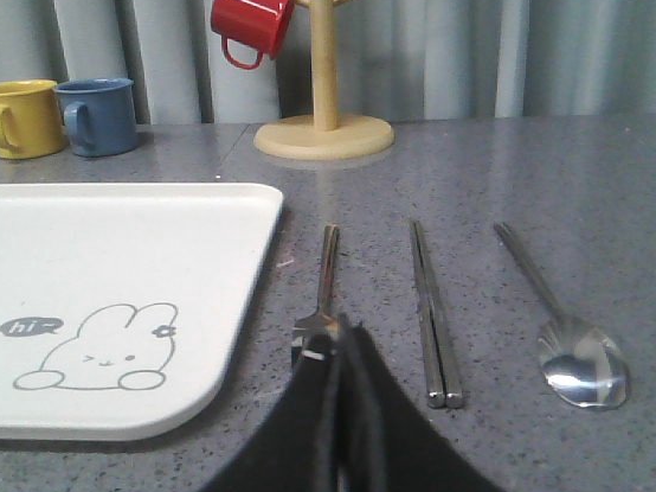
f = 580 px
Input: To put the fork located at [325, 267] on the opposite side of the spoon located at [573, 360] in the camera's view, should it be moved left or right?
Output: right
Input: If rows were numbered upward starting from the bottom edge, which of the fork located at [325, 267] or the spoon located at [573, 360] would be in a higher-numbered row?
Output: the fork
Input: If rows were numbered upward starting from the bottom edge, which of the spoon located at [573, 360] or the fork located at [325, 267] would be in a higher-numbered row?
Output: the fork
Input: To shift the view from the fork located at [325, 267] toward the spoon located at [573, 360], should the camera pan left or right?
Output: right
